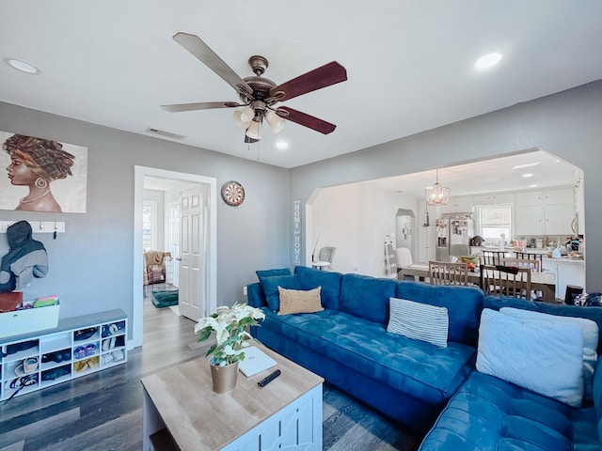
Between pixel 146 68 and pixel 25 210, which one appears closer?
pixel 146 68

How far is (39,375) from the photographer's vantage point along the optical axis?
2238 mm

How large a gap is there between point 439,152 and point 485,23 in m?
1.57

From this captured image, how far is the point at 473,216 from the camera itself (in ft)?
23.5

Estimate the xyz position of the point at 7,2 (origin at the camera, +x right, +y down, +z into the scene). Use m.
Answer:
(-1.53, -1.17, 1.32)

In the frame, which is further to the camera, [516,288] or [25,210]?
[516,288]

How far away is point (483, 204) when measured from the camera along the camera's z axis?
707cm

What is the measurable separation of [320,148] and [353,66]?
182cm

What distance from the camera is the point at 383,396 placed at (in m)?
1.85

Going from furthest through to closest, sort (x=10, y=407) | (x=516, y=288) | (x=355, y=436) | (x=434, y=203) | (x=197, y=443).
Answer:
(x=434, y=203), (x=516, y=288), (x=10, y=407), (x=355, y=436), (x=197, y=443)

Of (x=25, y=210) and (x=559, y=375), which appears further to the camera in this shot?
(x=25, y=210)

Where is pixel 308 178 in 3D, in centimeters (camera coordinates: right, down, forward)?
(14, -82, 444)

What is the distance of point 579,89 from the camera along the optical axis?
2082 mm

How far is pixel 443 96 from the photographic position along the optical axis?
7.29ft

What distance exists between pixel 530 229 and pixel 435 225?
7.34 feet

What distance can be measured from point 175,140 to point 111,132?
68cm

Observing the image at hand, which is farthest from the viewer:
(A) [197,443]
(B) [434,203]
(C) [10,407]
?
(B) [434,203]

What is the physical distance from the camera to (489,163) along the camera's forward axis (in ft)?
13.8

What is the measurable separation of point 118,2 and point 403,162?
9.67 feet

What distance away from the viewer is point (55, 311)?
93.4 inches

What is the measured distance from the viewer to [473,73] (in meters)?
1.90

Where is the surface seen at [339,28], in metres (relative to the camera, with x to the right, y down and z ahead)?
(0.22, -1.16, 1.49)

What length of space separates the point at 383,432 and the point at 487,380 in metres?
0.78
